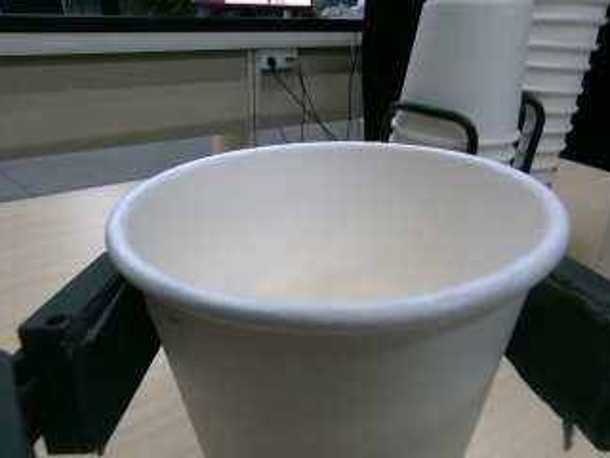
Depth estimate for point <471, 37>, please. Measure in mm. It's roughly 240 millimetres from the lens.
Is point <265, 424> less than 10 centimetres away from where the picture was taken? Yes.
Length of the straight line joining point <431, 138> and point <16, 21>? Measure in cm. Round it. I'd say 140 centimetres.
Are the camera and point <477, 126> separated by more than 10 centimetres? Yes.
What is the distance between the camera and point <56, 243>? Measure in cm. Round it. It's 34 centimetres away.
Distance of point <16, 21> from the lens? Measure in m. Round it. Around 1.17 metres.
